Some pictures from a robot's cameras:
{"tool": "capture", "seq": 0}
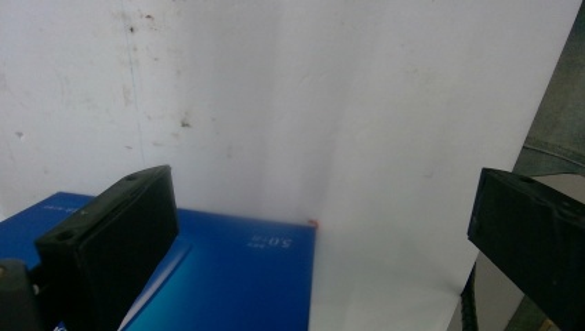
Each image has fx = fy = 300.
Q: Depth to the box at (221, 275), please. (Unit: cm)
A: approx. 20.5 cm
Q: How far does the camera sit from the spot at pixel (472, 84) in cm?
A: approx. 20.6 cm
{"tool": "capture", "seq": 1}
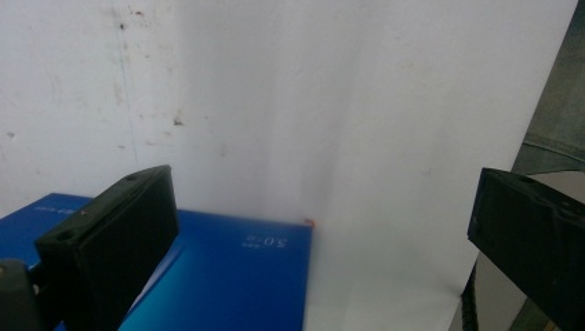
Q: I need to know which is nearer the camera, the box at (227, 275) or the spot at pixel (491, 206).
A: the spot at pixel (491, 206)
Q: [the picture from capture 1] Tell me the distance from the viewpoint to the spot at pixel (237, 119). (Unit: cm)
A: approx. 22.8 cm
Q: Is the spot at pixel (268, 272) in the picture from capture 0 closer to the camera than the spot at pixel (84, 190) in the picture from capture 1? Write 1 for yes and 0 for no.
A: 1
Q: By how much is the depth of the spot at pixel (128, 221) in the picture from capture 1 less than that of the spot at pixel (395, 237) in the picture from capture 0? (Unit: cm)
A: 18.8 cm
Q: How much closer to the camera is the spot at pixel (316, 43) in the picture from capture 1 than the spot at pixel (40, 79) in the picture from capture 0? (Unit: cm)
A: 3.5 cm
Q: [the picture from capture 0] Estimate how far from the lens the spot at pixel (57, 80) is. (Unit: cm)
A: approx. 23.7 cm
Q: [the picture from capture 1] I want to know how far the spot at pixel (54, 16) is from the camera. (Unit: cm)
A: approx. 21.4 cm
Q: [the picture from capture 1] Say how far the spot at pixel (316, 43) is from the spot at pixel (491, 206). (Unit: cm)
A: approx. 15.8 cm
